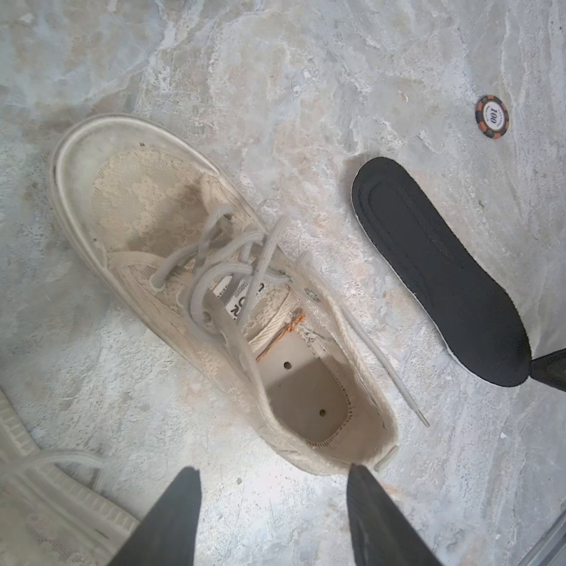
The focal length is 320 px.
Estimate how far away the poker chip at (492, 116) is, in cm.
29.8
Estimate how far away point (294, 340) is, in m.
0.204
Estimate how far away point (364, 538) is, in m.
0.078
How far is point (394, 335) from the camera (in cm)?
25.9
